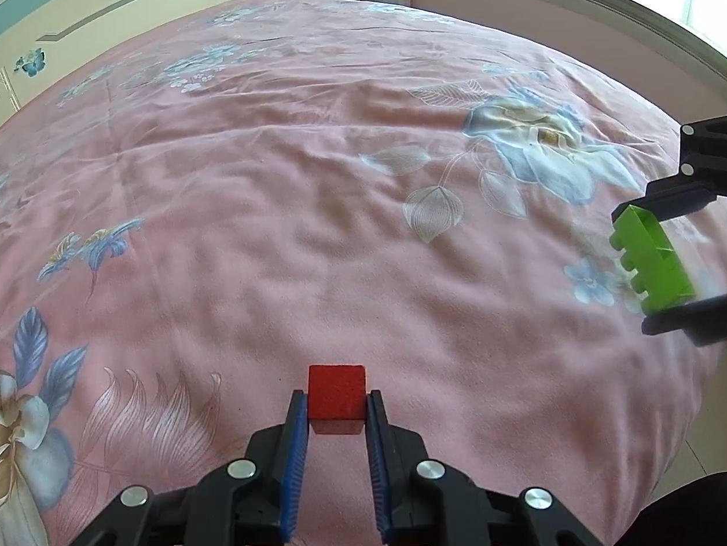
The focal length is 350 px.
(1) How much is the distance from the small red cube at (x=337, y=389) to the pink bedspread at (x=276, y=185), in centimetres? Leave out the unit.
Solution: 22.7
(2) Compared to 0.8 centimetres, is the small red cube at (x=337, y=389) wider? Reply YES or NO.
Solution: YES.
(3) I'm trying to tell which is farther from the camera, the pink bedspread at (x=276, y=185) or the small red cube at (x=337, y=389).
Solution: pink bedspread
